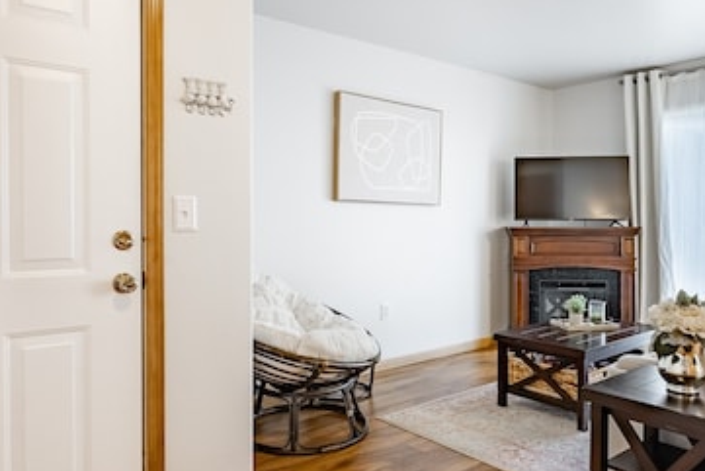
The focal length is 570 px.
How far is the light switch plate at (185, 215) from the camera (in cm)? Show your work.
Endpoints: (185, 194), (185, 232)
Real size ≈ 13.1 cm
Apparent size = 232 - 194 = 38 px
Depth = focal length · real size / apparent size = 570 · 13.1 / 38 = 196.5 cm
